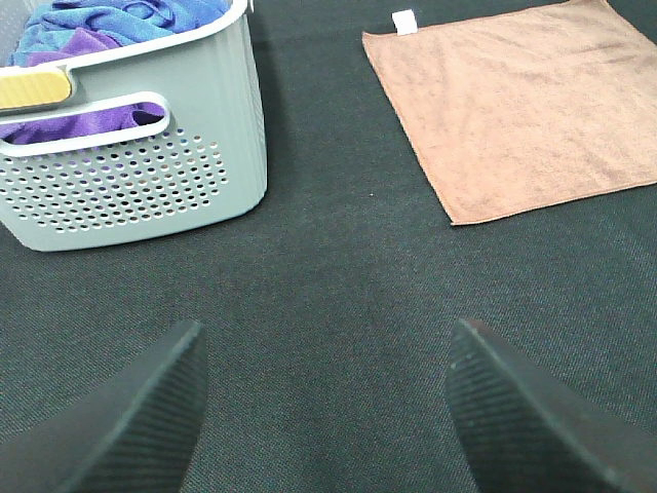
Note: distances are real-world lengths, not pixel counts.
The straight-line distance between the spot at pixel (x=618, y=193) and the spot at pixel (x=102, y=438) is 505 millimeters.
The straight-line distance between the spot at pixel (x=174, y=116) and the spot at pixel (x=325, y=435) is 248 millimeters.
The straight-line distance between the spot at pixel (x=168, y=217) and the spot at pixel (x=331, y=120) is 218 millimeters.
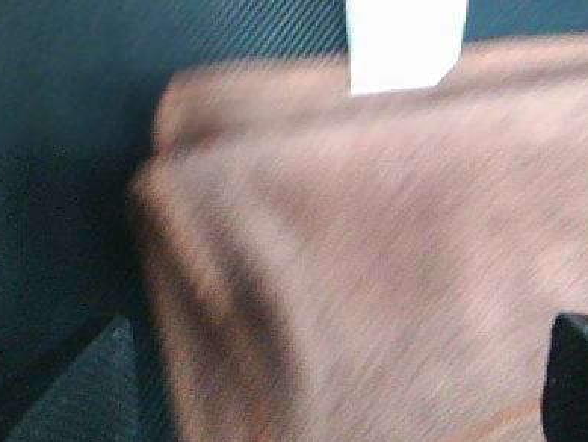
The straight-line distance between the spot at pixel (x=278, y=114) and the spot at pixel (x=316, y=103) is 10 millimeters.
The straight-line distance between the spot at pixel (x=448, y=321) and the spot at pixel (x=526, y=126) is 60 millimeters.
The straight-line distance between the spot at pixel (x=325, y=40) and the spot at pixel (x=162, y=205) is 60 millimeters.
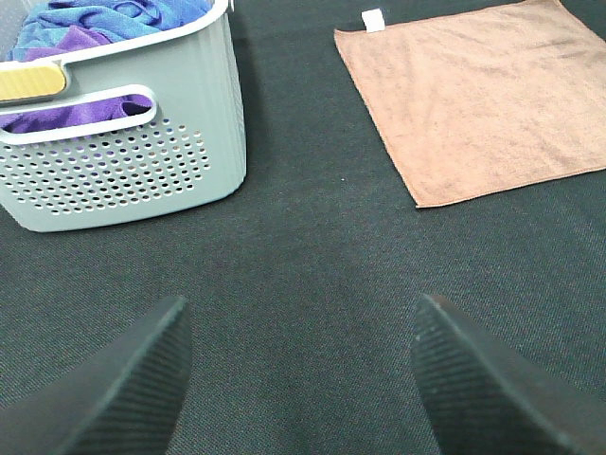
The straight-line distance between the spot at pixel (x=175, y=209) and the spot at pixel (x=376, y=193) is 201 millimeters.
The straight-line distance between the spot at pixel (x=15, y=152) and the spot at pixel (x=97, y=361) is 344 millimeters.
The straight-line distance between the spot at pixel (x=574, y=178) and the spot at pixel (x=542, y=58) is 217 millimeters.
